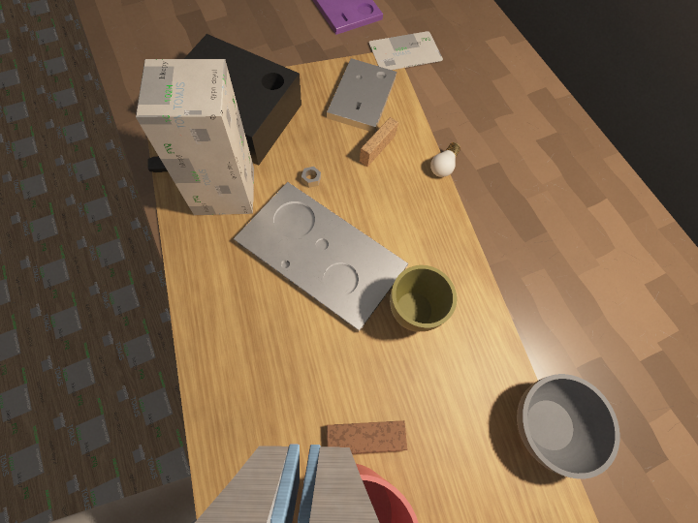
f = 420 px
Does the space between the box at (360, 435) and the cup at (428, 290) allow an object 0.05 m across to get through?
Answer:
yes
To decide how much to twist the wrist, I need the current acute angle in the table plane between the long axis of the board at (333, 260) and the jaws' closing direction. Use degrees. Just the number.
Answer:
35
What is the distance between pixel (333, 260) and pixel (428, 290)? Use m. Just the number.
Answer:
0.10
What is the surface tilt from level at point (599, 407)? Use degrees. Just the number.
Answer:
82
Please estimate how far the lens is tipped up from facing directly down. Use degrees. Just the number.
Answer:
22
